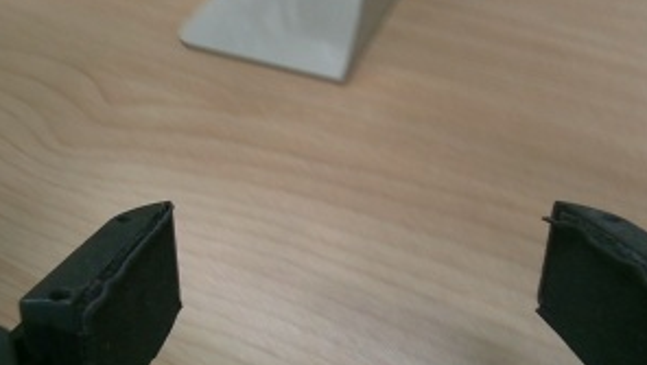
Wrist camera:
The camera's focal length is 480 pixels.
Q1. Is the spot at (149, 136) more remote from the camera than the spot at (444, 234)? Yes or no?
A1. Yes.

Q2. please estimate depth for the spot at (191, 40)
A2. 20.9 cm.

Q3. Depth reading at the spot at (324, 116)?
A3. 17.8 cm.

Q4. What's the distance from my viewpoint to the spot at (51, 197)?
A4. 17.1 cm.

Q5. Camera-to-spot at (536, 151) range?
A5. 15.9 cm.

Q6. Quick one: depth of the spot at (639, 263)?
A6. 7.1 cm.

Q7. What is the Euclidean distance between the spot at (191, 40) and the spot at (149, 136)?
A7. 5.3 cm.

